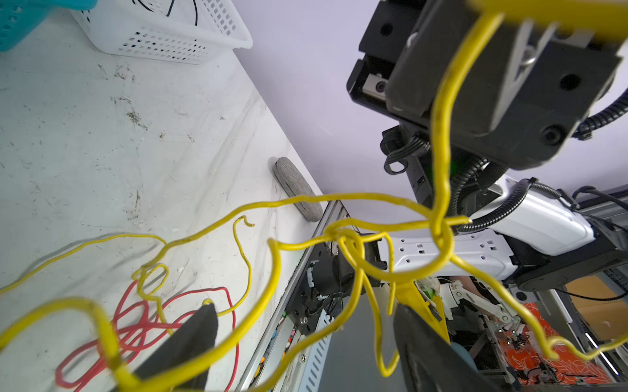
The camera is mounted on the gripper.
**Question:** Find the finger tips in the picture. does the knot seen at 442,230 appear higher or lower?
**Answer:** higher

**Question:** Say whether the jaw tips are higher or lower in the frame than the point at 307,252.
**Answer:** lower

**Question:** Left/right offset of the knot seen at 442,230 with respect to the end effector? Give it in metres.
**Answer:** 0.047 m right

